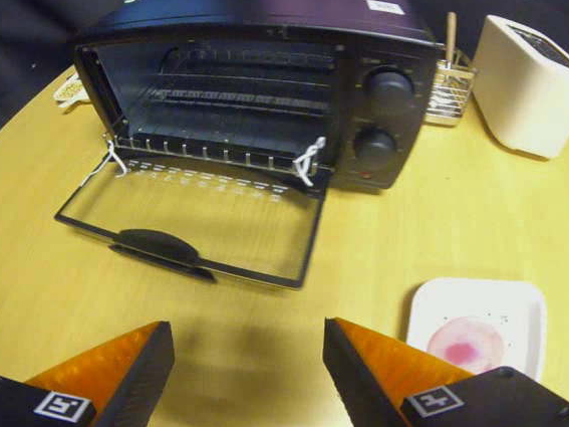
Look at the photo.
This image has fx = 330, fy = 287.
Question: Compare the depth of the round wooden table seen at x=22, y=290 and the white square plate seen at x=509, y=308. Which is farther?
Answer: The round wooden table is deeper.

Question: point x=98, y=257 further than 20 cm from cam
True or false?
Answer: True.

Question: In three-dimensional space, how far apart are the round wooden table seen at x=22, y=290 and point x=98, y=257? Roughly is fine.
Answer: 12 cm or so.

